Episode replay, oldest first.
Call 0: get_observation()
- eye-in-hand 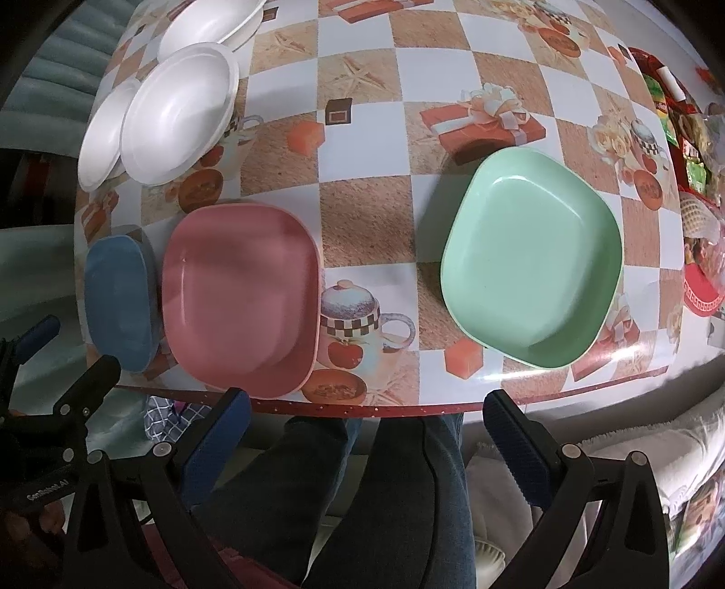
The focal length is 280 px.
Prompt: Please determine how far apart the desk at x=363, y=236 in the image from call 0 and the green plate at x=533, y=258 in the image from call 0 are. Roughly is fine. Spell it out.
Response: Eleven centimetres

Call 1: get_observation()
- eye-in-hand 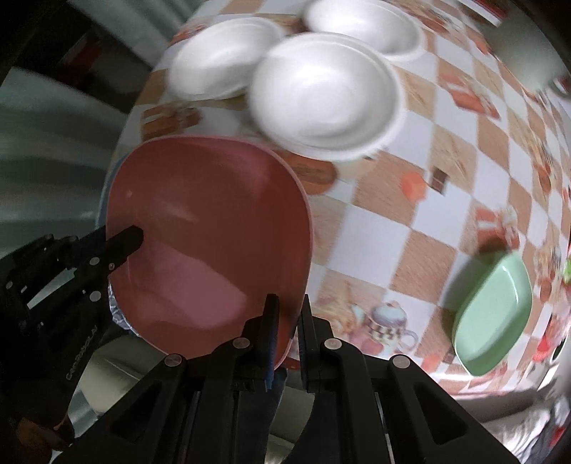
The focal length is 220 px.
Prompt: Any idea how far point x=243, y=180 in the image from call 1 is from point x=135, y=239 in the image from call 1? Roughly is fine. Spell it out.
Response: Ten centimetres

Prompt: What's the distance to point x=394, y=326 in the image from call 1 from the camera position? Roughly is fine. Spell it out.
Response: Twenty-two centimetres

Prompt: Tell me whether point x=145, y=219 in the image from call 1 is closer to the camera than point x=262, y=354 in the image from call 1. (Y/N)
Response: N

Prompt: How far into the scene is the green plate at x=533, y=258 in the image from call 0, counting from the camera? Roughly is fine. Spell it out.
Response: Sixteen centimetres

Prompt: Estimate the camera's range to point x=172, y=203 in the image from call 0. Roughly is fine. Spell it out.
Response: Eighteen centimetres

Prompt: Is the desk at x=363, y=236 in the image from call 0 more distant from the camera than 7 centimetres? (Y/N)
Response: Y

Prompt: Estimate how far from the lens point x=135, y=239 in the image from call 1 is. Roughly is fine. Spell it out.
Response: Fifteen centimetres

